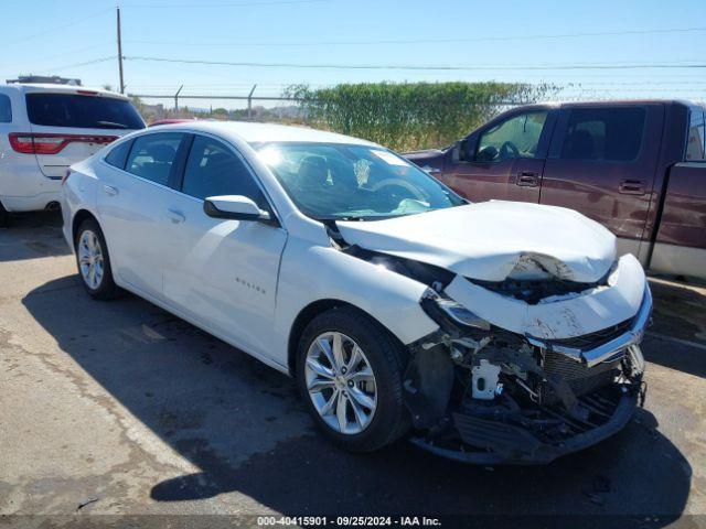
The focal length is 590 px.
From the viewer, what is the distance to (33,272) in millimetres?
6211

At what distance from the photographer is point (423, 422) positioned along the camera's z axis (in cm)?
277

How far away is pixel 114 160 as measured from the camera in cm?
511

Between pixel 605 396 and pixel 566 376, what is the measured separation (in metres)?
0.48

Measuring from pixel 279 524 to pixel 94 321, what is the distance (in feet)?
9.77

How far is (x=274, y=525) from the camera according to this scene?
8.46 ft

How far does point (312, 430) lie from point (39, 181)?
5996 millimetres

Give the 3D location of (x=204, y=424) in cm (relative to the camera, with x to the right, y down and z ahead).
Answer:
(-84, 91, 335)

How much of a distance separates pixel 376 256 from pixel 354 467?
1.09 meters

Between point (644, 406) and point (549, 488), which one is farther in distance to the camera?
point (644, 406)

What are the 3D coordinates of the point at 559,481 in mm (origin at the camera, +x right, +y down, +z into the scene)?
(1029, 1078, 2938)

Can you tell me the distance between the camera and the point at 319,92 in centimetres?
2130

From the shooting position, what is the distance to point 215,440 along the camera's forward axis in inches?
126

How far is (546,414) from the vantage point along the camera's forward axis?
9.14ft

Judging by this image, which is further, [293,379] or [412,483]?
[293,379]

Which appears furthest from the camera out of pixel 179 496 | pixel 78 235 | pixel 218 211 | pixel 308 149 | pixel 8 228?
pixel 8 228

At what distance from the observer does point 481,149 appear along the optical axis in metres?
6.84

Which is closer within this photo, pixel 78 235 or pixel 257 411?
pixel 257 411

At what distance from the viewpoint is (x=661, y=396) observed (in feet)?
12.9

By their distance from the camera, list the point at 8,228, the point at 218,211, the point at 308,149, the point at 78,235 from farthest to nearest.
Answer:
1. the point at 8,228
2. the point at 78,235
3. the point at 308,149
4. the point at 218,211

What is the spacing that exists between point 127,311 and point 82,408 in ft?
5.68

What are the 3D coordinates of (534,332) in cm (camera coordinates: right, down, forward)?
(81, 30, 265)

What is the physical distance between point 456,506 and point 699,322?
12.7 ft
